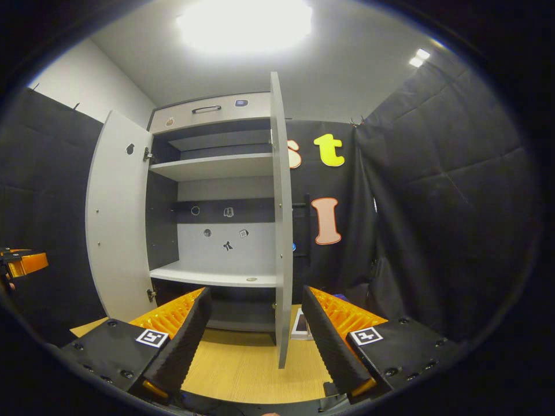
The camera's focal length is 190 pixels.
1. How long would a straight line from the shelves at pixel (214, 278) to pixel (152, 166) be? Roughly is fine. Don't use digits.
fifty-one centimetres
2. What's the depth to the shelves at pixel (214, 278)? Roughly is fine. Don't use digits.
fifty-six centimetres
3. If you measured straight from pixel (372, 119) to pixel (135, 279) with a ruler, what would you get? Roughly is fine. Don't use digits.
one hundred forty-nine centimetres
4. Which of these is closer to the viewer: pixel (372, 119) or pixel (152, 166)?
pixel (152, 166)
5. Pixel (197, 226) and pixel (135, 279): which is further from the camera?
pixel (197, 226)
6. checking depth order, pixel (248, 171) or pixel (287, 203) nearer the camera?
pixel (287, 203)
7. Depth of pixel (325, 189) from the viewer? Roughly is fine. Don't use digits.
one hundred thirteen centimetres
